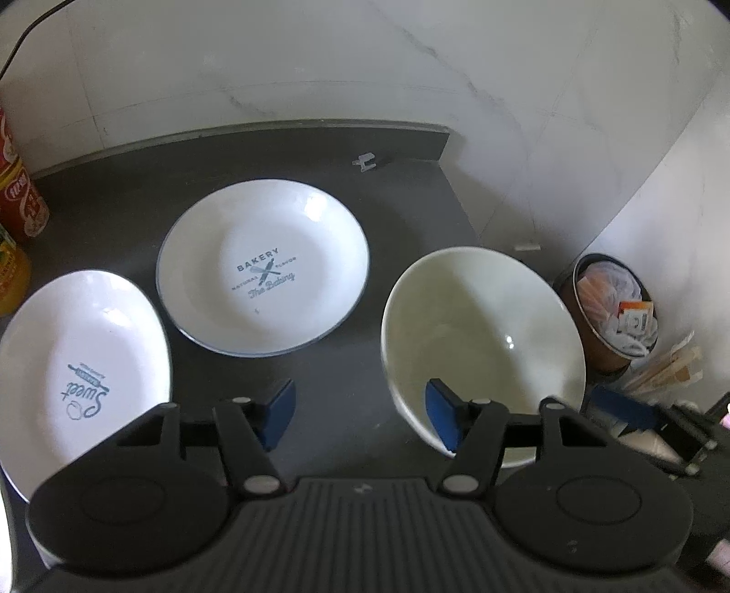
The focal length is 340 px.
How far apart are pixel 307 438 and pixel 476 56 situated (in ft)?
1.368

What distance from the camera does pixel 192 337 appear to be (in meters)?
0.216

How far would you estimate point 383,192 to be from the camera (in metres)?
0.362

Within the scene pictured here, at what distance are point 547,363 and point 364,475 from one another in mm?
160

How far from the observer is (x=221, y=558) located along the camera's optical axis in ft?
0.124

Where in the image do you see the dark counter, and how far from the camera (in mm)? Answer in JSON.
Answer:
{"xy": [346, 392], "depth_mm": 250}

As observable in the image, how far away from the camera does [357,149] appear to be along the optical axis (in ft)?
1.214

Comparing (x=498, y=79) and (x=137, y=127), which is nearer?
(x=137, y=127)

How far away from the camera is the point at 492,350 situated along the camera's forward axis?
27.2cm

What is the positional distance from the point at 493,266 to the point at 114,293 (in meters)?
0.303

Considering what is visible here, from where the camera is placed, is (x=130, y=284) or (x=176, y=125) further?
(x=176, y=125)

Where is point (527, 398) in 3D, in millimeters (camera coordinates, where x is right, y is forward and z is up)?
(131, 238, -75)

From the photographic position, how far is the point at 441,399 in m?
0.116

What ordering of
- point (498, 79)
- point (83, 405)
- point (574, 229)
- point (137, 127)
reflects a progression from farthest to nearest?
1. point (574, 229)
2. point (498, 79)
3. point (137, 127)
4. point (83, 405)

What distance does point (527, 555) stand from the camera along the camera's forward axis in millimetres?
39

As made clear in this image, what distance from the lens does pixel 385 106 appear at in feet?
1.119

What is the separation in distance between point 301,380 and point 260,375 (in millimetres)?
32

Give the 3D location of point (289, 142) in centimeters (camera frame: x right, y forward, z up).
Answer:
(-8.0, 34.1, 18.1)
